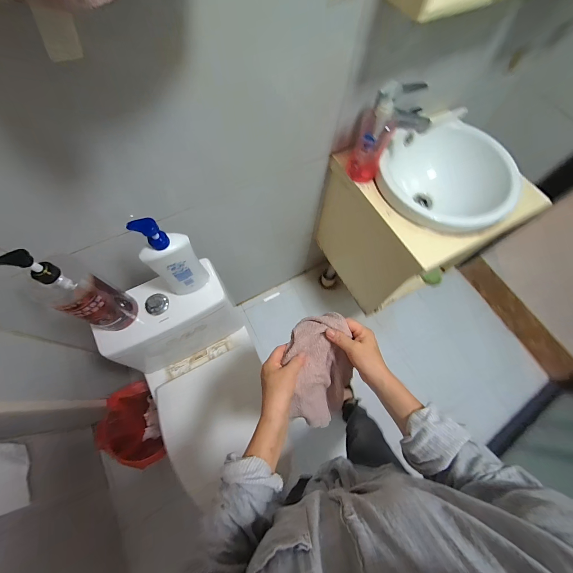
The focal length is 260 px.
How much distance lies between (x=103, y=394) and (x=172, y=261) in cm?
93.3

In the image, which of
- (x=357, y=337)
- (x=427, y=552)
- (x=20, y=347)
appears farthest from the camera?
(x=20, y=347)

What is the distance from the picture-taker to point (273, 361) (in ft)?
1.435

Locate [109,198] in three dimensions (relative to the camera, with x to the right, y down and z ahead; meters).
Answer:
(-0.480, -0.238, 0.710)

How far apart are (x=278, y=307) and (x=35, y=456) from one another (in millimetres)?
1091

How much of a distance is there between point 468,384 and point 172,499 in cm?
146.3

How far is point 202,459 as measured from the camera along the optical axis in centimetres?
74.9

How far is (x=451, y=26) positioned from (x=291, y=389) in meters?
1.259

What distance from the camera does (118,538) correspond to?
1010 millimetres

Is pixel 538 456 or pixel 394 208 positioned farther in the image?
pixel 538 456

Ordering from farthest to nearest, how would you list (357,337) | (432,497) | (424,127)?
(424,127)
(357,337)
(432,497)

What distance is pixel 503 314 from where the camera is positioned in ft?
4.883

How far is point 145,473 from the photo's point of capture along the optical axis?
106.9 cm

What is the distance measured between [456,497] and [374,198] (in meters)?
0.645

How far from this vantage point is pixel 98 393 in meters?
1.099

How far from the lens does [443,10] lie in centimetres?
48.1

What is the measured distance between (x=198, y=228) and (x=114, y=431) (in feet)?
2.736

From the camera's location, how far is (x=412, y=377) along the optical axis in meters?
1.434

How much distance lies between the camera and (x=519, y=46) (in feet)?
2.474

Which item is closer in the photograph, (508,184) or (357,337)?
(357,337)

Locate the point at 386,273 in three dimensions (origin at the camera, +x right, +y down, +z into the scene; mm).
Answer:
(318, -42, 837)

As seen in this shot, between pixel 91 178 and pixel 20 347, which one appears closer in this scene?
pixel 91 178

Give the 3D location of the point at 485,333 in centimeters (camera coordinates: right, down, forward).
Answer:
(103.4, 24.4, 135.9)
